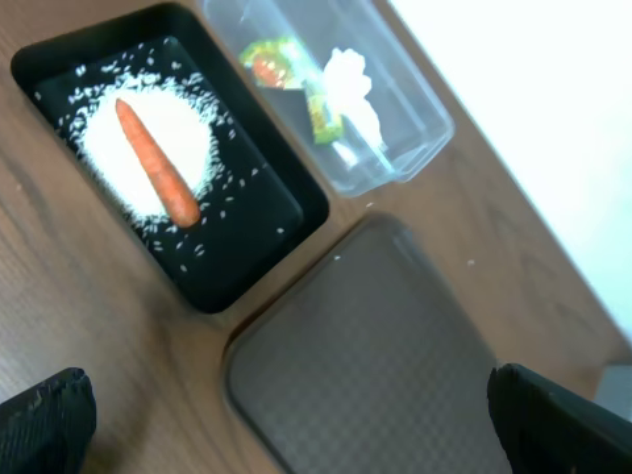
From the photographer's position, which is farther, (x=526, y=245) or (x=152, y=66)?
(x=526, y=245)

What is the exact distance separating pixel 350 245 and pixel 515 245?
0.314 m

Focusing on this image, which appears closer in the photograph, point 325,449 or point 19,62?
point 19,62

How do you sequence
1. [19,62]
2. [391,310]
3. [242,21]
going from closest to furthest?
[19,62]
[242,21]
[391,310]

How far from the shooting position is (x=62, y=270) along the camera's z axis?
0.340 m

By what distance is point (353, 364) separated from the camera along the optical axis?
0.464 meters

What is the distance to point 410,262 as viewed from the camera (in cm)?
54.5

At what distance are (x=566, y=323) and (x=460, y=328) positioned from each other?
245mm

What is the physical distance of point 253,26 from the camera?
0.439m

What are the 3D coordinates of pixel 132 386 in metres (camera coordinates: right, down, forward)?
(-0.154, 0.125, 0.346)

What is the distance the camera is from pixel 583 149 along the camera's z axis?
2.087 feet

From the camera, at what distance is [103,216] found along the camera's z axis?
368 mm

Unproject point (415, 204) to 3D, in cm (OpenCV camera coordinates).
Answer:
(13.1, -4.3, 58.0)

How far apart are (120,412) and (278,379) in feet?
0.476

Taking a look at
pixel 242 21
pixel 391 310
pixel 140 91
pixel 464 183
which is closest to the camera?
pixel 140 91

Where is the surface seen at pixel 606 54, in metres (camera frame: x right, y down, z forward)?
(0.363, -0.229, 0.556)

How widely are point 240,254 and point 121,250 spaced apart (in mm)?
112

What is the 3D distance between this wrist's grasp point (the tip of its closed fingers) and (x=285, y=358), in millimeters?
341

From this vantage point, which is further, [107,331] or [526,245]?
[526,245]

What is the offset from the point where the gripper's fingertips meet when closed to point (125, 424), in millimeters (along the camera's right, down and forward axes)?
(-148, 119, 241)

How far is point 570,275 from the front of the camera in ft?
2.397

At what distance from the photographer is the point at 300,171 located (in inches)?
17.66

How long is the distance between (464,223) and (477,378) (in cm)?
21.1

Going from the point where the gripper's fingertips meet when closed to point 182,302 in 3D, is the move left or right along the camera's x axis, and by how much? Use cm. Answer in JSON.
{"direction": "left", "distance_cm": 11.6}

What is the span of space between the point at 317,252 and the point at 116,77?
27.2cm

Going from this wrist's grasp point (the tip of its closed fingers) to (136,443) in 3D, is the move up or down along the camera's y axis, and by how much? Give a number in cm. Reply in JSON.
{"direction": "down", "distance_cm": 13.4}

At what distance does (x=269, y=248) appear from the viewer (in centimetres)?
44.4
